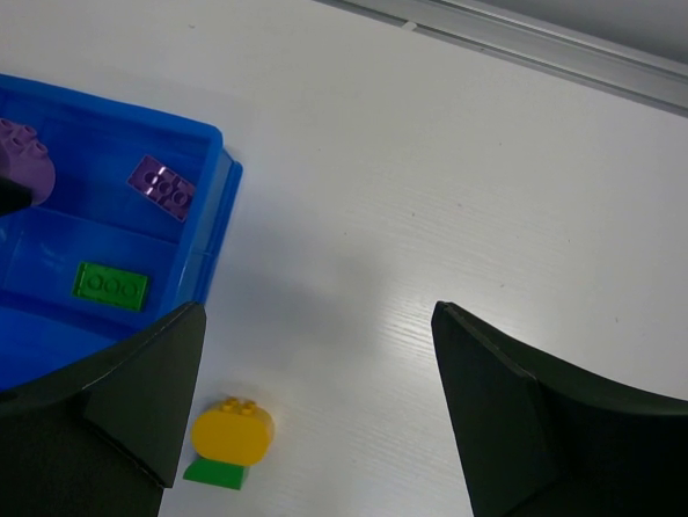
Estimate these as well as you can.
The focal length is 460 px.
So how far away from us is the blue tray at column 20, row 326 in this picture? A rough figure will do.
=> approximately 40cm
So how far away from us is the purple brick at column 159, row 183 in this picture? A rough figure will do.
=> approximately 39cm
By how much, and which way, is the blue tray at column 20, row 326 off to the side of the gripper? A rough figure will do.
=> left by 27cm
